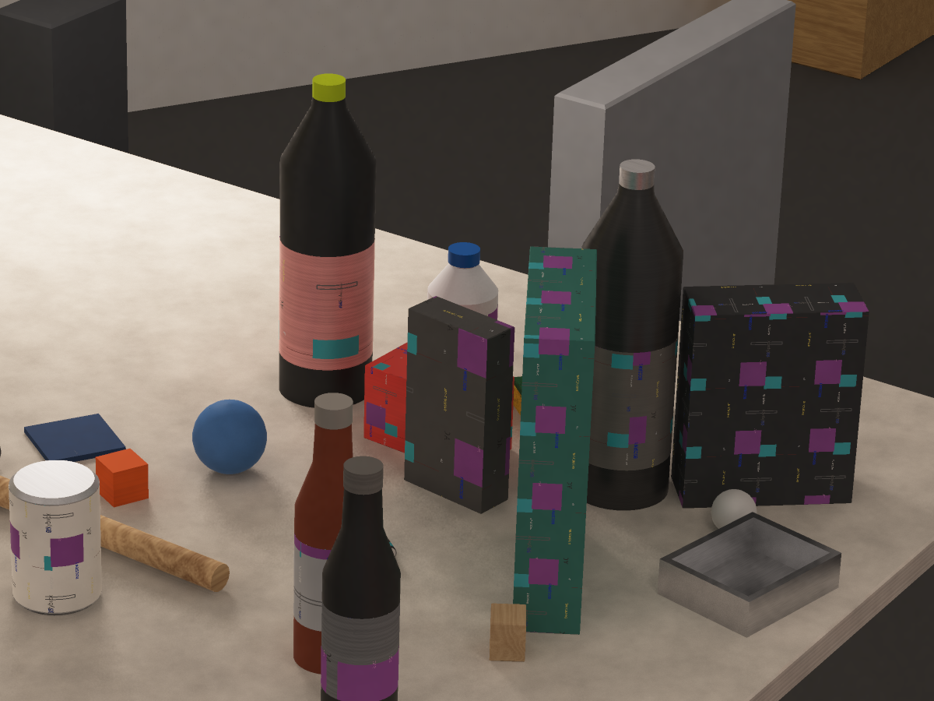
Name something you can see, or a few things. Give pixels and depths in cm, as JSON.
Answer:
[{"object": "tile", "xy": [74, 438], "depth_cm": 297.2}]

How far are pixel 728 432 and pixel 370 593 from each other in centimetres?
50.9

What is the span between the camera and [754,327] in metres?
2.827

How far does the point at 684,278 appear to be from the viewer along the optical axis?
14.023ft

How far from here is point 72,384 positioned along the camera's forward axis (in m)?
3.083

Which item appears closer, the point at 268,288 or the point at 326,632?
the point at 326,632

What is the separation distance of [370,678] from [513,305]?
82.5 centimetres

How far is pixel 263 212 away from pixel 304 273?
47.4cm

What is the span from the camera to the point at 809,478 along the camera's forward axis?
9.513ft

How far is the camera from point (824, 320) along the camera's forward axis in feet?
9.292

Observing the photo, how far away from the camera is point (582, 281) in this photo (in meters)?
2.679

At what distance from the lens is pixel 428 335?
2.850 meters

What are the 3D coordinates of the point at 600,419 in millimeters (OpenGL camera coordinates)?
(117, -60, -2859)

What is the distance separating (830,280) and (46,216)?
194.1 centimetres

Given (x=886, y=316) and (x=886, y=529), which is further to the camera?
(x=886, y=316)

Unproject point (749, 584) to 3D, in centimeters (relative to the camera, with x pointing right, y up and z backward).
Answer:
(23.9, -19.8, -277.4)

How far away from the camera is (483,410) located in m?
2.833

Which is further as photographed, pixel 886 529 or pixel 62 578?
pixel 886 529
